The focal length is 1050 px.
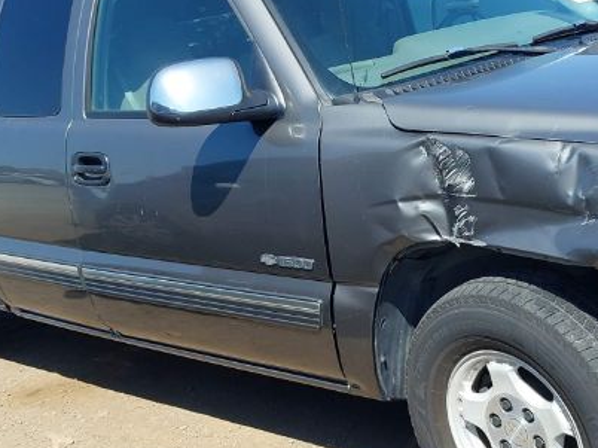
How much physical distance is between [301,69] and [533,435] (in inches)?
53.1

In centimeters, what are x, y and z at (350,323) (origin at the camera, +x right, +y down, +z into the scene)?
(16, 31, 329)

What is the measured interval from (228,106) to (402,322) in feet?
2.81

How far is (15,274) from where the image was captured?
15.4 feet

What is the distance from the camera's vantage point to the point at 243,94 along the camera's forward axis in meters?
3.29

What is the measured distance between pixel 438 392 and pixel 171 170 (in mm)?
1268

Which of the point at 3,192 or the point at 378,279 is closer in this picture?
the point at 378,279

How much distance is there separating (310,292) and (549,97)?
40.3 inches

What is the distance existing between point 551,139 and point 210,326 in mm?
1622

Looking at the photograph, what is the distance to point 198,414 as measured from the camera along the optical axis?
4.65 meters

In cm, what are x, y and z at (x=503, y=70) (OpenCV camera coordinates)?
(65, -49, 327)

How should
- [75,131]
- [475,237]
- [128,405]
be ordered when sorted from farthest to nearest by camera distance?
[128,405]
[75,131]
[475,237]

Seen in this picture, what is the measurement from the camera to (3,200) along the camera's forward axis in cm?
459

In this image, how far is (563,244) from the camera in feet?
8.49

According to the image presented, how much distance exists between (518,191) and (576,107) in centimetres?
29

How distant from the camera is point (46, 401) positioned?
517 centimetres

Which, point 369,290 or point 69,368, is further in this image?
point 69,368

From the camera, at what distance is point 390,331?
3.25 metres

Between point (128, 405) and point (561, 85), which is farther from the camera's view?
point (128, 405)

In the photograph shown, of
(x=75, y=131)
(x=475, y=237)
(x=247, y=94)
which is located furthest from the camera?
(x=75, y=131)

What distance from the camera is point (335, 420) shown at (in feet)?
14.2

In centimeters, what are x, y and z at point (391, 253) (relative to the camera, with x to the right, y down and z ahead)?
(27, 9, 308)

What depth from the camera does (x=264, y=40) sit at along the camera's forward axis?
3445 millimetres
